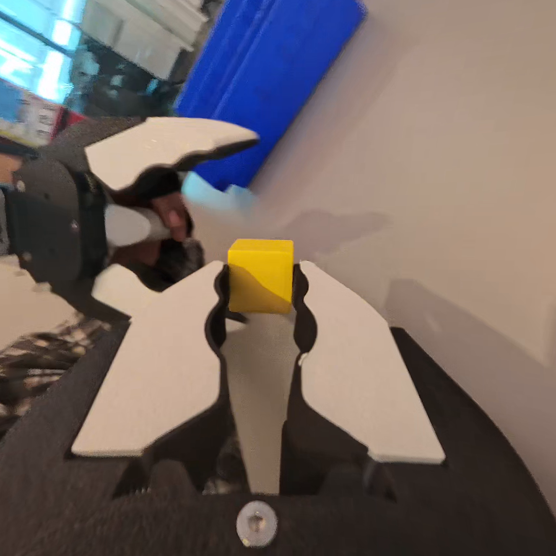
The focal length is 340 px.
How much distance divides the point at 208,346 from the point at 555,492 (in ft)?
0.715

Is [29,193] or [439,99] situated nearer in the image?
[29,193]

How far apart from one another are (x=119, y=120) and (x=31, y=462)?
0.548 feet

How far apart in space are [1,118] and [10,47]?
4611mm

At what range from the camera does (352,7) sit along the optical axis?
1.349 feet

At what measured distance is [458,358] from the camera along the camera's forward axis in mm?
240

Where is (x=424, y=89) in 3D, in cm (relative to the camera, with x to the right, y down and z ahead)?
(13.3, -17.2, 32.7)

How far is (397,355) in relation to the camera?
0.085 m

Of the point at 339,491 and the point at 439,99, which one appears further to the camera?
the point at 439,99

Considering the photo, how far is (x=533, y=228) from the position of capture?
0.229 metres

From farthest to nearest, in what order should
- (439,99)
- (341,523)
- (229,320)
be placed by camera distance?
(439,99), (229,320), (341,523)

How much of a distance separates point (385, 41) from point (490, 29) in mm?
122

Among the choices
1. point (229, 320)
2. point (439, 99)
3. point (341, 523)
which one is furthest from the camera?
point (439, 99)

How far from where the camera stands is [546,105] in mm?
245

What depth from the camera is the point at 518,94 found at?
261mm

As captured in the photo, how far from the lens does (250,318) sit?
0.438 m

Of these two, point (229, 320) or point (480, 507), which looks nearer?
point (480, 507)

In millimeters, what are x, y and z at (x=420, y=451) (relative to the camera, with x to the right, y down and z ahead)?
(26, 33, 64)

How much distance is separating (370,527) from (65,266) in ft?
0.665

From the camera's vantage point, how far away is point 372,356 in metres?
0.085

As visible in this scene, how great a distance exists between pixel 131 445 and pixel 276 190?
44.2 centimetres

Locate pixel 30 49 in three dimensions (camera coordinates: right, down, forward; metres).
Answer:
(-2.839, -2.595, 3.814)

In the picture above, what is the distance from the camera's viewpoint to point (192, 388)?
0.073m
